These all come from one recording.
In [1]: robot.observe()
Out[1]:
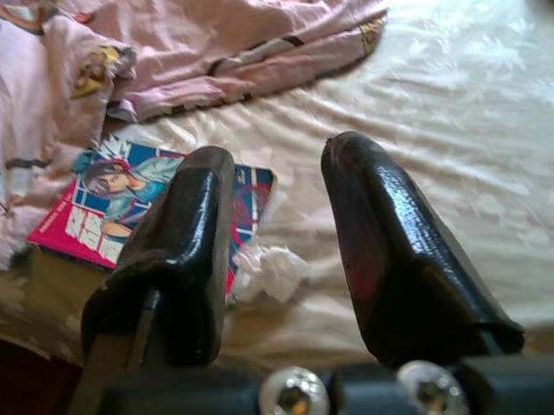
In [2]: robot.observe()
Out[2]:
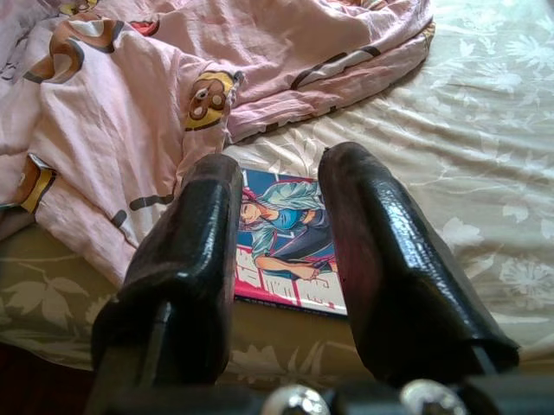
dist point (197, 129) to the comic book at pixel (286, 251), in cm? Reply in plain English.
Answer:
distance from point (197, 129) to the comic book at pixel (286, 251) is roughly 15.9 centimetres
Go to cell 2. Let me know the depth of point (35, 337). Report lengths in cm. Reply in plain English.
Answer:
Seen from the camera, point (35, 337) lies at a depth of 39.9 centimetres.
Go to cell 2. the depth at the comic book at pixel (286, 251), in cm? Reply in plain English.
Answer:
The distance between the lens and the comic book at pixel (286, 251) is 35.5 centimetres.
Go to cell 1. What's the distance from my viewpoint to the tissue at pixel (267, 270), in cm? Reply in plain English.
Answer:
The z-distance from the camera to the tissue at pixel (267, 270) is 29.6 centimetres.
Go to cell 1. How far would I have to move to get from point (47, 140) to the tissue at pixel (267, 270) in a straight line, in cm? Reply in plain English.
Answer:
The real-world distance between point (47, 140) and the tissue at pixel (267, 270) is approximately 30.1 centimetres.
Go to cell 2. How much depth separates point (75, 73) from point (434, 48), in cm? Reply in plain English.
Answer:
Measured from the camera, point (434, 48) sits behind point (75, 73) by 19.4 centimetres.
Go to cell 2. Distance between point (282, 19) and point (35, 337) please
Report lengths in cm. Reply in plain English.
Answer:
The distance from point (282, 19) to point (35, 337) is 51.3 centimetres.
